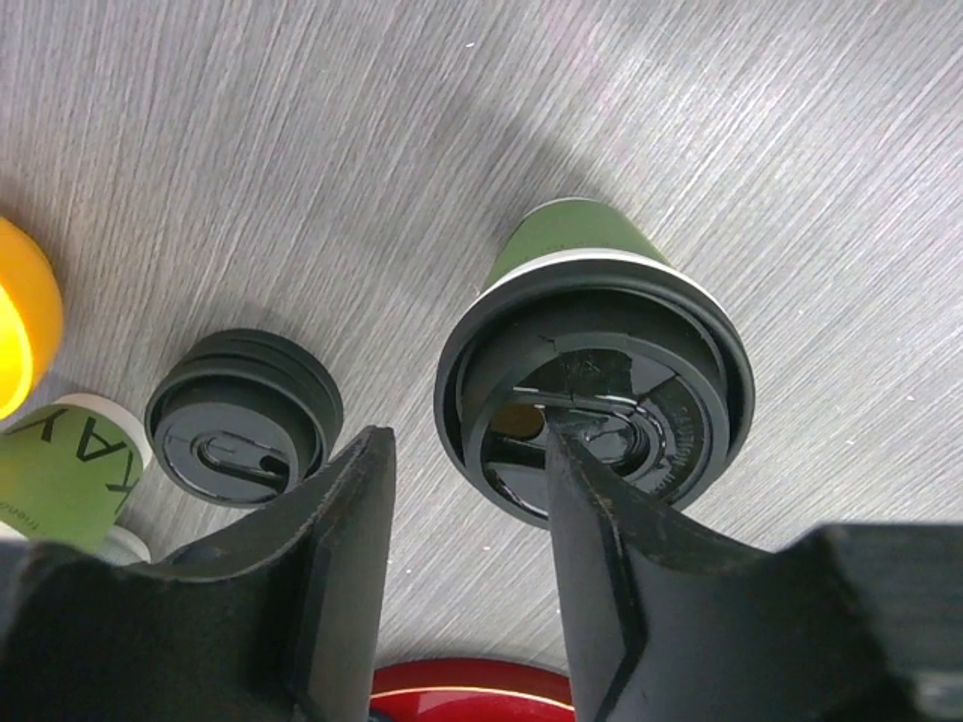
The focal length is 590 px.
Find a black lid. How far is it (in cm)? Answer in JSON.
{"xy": [246, 417], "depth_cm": 26.8}
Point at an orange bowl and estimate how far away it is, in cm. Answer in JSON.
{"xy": [32, 307], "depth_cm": 24.3}
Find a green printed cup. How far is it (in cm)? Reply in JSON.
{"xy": [75, 458], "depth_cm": 28.5}
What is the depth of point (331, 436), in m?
0.302
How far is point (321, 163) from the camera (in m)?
0.252
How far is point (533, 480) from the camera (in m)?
0.166
